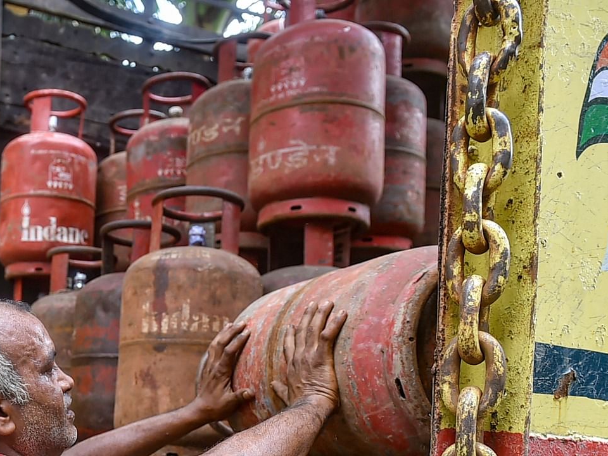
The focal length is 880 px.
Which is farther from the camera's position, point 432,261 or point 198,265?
point 198,265

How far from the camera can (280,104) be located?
13.5 feet

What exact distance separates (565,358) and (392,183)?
308 centimetres

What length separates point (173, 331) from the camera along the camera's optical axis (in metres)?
3.51

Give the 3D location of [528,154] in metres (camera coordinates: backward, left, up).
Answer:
(-1.41, -0.36, 0.12)

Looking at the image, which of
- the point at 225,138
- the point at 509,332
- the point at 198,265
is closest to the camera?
the point at 509,332

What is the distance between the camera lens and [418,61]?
5.26m

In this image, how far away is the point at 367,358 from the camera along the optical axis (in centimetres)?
194

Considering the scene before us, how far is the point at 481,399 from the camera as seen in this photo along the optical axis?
1290 millimetres

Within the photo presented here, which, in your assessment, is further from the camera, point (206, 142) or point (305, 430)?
point (206, 142)

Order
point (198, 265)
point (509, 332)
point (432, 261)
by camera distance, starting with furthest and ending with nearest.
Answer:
point (198, 265), point (432, 261), point (509, 332)

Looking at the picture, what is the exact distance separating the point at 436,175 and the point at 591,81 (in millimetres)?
3548

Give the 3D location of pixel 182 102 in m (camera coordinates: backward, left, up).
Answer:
(-6.04, 0.84, 0.86)

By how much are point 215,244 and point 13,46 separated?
2.84 metres

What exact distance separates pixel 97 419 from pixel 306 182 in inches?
62.4

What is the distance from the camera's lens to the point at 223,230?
3.86 m

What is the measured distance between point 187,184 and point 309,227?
1193 mm

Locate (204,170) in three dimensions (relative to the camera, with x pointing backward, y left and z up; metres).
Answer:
(-4.75, 0.54, 0.31)

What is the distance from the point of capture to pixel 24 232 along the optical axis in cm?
572

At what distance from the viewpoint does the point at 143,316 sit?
11.7 ft

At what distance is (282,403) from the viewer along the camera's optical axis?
2.28m

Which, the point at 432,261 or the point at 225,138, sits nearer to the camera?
the point at 432,261

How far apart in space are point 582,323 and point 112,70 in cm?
574
